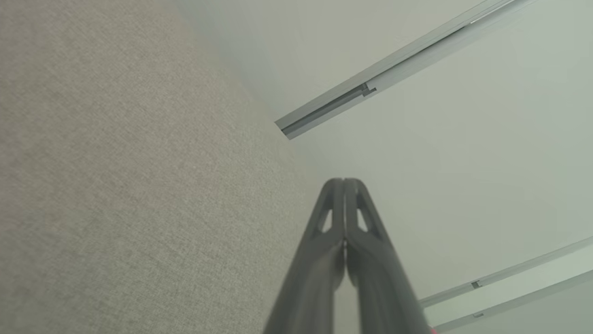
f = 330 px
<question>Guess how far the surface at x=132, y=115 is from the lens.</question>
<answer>Depth: 10 inches.</answer>
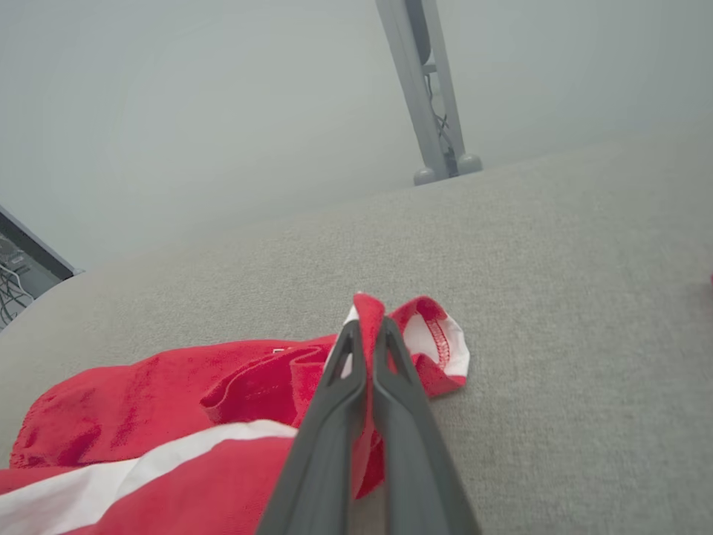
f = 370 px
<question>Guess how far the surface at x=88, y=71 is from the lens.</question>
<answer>Depth: 26 inches.</answer>
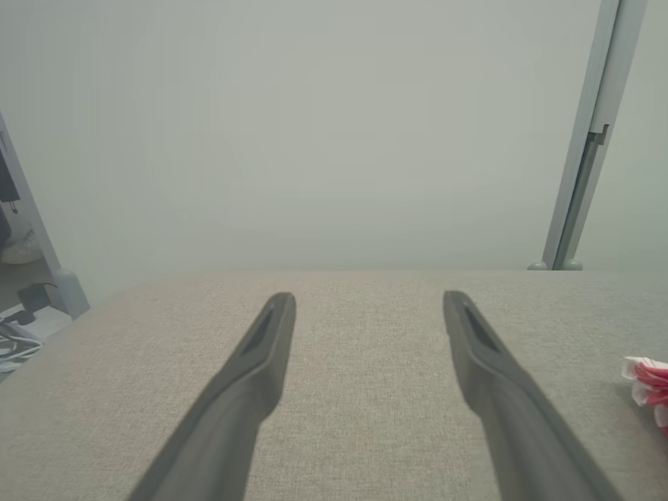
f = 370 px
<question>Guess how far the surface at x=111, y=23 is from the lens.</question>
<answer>Depth: 25 inches.</answer>
